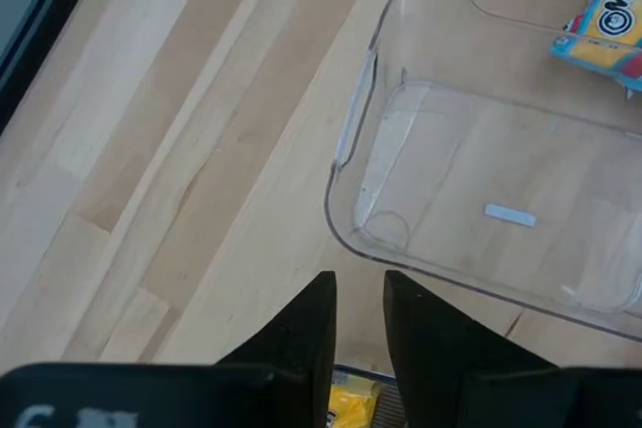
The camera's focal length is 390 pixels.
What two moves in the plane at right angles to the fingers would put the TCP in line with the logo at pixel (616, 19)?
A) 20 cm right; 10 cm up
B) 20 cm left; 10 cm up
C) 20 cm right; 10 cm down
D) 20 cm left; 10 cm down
A)
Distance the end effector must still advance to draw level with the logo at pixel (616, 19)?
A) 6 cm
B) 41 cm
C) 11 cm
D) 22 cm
D)
